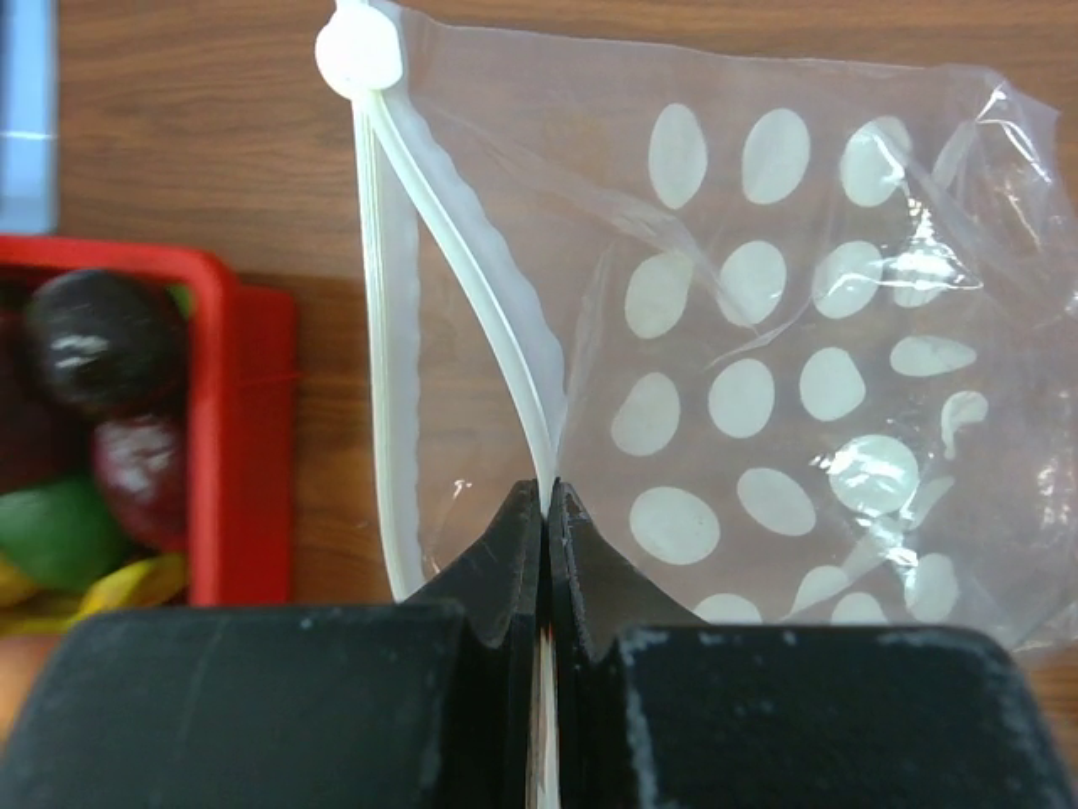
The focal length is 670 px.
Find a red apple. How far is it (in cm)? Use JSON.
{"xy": [140, 454], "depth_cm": 30.4}
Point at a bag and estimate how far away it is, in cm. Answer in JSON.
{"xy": [750, 299], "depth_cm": 28.7}
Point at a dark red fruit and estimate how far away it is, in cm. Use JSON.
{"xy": [42, 439], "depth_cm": 28.5}
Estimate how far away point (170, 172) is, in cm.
37.1
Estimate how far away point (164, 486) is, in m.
0.31
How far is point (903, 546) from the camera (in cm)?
28.2
